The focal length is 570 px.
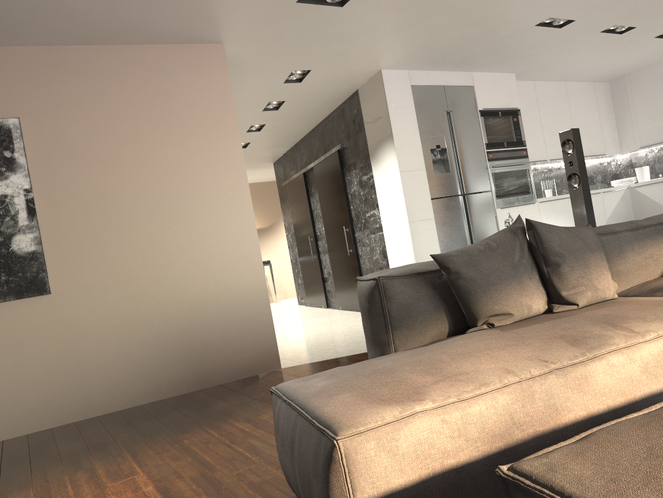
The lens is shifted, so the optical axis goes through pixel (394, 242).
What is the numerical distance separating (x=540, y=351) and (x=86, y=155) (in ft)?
11.4

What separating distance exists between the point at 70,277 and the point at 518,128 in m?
4.89

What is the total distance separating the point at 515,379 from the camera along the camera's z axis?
1.53m

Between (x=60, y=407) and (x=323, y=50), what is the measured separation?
3.33m

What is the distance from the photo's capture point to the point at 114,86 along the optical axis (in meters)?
3.98

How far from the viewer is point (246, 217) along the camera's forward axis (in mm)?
4295

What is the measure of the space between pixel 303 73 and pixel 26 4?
2.58m

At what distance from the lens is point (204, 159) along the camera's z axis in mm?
4199

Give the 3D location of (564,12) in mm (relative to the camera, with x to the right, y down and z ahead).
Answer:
(1490, -2006, 4961)

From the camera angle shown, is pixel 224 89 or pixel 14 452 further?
pixel 224 89

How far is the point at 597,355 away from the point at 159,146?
11.4ft

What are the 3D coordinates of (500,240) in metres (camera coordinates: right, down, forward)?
(0.42, -0.01, 2.26)

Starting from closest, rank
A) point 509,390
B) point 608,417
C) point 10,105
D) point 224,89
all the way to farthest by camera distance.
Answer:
point 509,390, point 608,417, point 10,105, point 224,89

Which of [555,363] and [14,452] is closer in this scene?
[555,363]

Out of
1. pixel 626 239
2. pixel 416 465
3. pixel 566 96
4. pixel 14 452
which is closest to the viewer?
pixel 416 465

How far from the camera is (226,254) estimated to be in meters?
4.21

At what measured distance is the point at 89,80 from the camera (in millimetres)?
3922

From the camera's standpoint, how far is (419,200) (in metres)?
5.76

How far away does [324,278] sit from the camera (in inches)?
330

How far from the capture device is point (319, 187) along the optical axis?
7768 millimetres

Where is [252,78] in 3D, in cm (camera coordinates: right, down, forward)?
(-130, -151, 525)

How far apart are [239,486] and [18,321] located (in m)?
2.41

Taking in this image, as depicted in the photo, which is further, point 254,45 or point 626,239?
point 254,45
